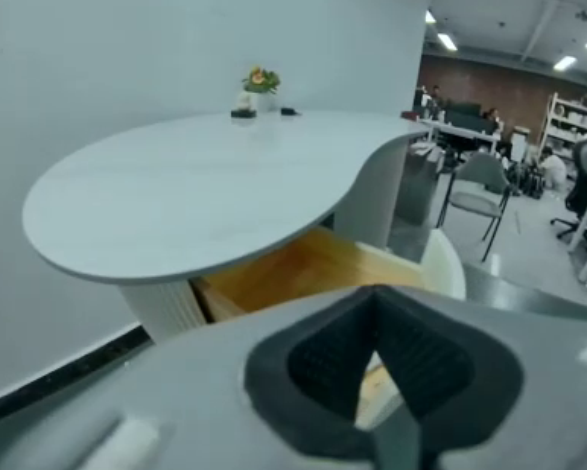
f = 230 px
**Question:** Note to self: check how much farther the point at (475,273) is from the camera than the point at (339,113). Report lengths in centimetres. Tell me briefly.
**Answer:** 19.5 centimeters.

**Question:** Work out how far the point at (543,8) is from the point at (475,273). Report lengths in centimetres. Tell me briefly.
**Answer:** Just about 349.9 centimeters.

**Question:** How far away does the point at (537,52) sit from the point where this was shot (centimetres)? Tell me briefly.
**Answer:** 174.1 centimeters or so.

